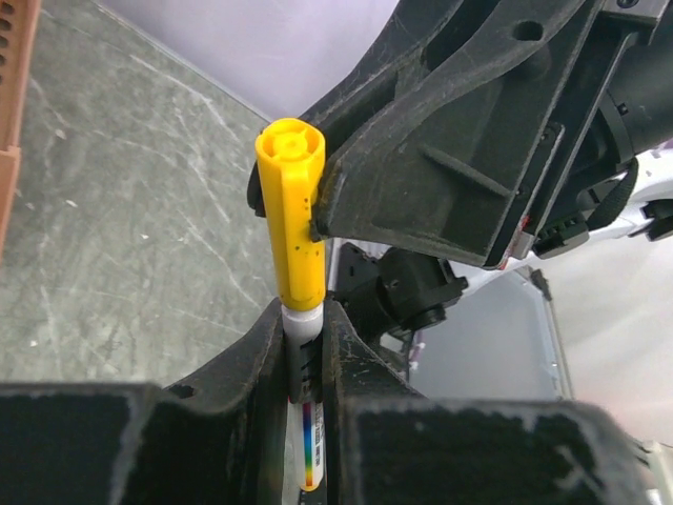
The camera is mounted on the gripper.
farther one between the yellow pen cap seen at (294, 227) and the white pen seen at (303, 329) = white pen
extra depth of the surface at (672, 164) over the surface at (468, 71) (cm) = 21.9
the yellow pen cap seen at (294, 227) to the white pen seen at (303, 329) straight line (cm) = 3.0
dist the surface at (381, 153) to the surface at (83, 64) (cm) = 50.2
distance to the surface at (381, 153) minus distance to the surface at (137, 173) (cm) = -36.2
